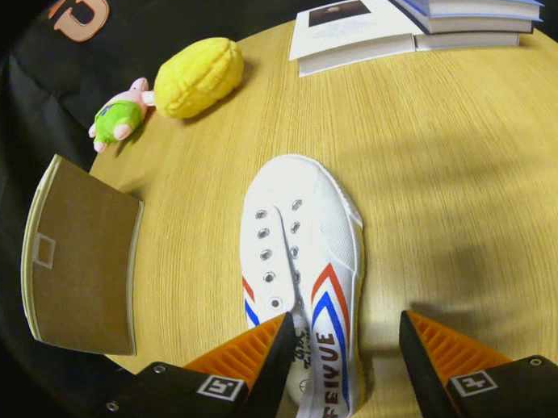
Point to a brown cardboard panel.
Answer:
(80, 265)

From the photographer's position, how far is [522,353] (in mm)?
100

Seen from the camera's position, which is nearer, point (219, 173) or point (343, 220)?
point (343, 220)

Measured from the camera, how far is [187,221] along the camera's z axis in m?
0.322

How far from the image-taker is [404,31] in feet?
0.807

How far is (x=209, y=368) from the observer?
0.092 m

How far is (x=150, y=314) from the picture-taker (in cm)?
30.7

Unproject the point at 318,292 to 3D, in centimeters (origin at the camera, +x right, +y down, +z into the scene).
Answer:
(2.3, 6.1, 16.0)

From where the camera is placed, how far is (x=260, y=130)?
320mm

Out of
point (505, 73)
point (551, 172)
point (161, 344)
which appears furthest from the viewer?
point (161, 344)

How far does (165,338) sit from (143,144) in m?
0.434

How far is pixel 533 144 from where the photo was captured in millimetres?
149

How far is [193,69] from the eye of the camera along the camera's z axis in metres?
0.329

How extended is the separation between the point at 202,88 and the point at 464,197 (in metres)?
0.374

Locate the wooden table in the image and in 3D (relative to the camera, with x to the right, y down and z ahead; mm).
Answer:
[508,192], at (179, -16, 153)

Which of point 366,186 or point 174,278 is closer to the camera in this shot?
point 366,186

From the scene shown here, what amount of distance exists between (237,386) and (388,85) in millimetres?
327

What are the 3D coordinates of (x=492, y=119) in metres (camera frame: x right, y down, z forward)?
(0.198, -0.103, 0.179)

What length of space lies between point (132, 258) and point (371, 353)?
0.362 metres

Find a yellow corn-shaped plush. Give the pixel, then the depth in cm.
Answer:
(199, 77), 33.4 cm

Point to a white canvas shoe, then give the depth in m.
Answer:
(304,248), 0.180 m
